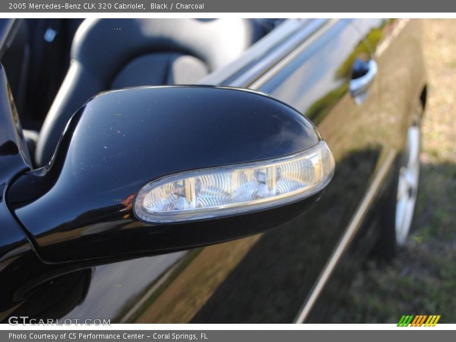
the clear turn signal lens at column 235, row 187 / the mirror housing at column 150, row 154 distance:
66mm
